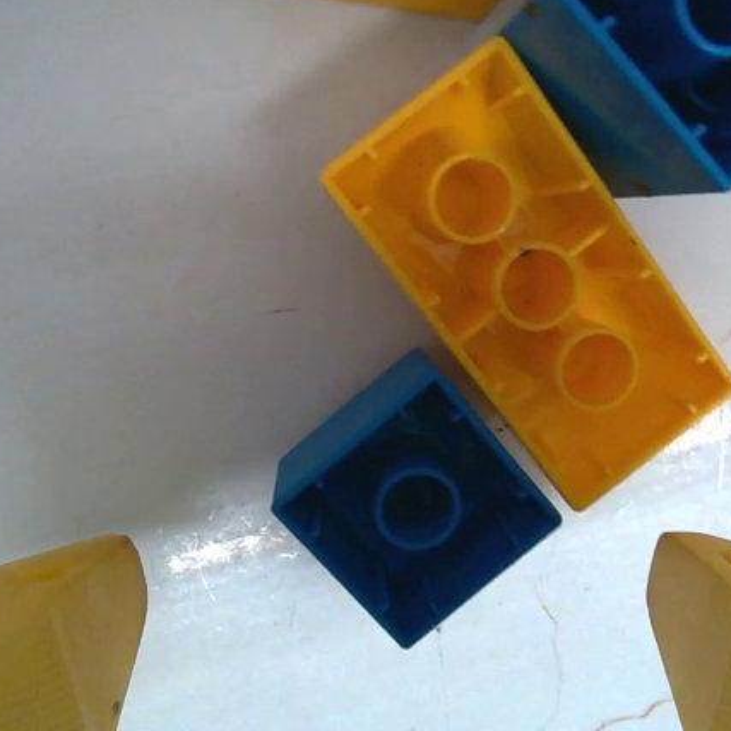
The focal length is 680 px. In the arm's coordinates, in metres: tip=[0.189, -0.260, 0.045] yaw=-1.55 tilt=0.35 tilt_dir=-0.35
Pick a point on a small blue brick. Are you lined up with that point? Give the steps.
Small blue brick: pixel (418, 497)
Going straight down, the gripper lands at: (387, 539)
Error right in the image ≈ 0.005 m
Error up in the image ≈ 0.004 m
Image right, in the arm's axes = (cos(yaw), sin(yaw)) = (cos(-1.55), sin(-1.55)) = (0.021, -1.000)
Image up, in the arm's axes = (-sin(yaw), cos(yaw)) = (1.000, 0.021)
Move = error right · image right + error up · image up = 0.005 · (0.021, -1.000) + 0.004 · (1.000, 0.021) = (0.004, -0.005) m
Target = tip + move = (0.189, -0.260) + (0.004, -0.005) = (0.193, -0.265) m
Distance to move = √(0.004² + (-0.005)²) = 0.006 m
Lined up (within 0.02 m)? 0.006 < 0.02, so yes
